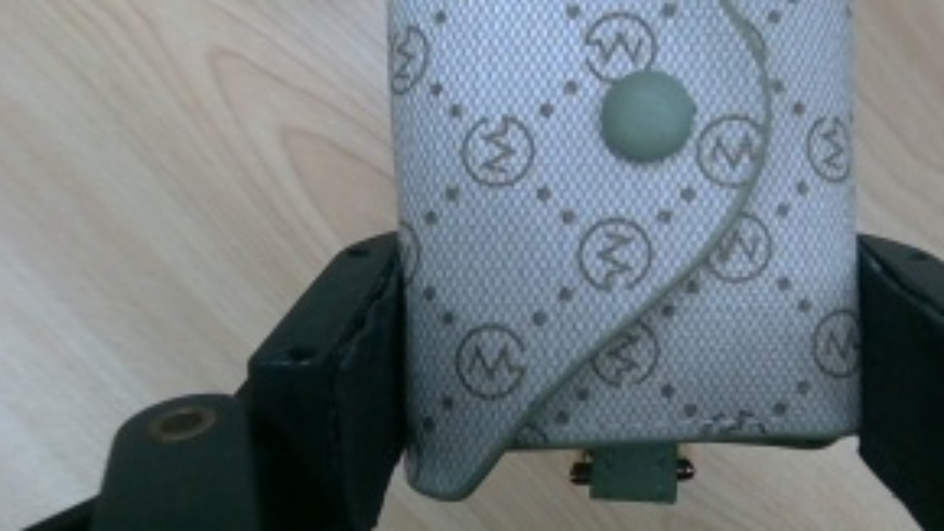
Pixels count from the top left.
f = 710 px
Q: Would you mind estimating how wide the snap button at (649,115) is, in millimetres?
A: ~11 millimetres
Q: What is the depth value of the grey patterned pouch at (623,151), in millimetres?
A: ~81 millimetres
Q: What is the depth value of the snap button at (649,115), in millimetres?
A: ~80 millimetres
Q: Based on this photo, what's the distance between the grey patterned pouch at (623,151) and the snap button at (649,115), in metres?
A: ~0.005 metres
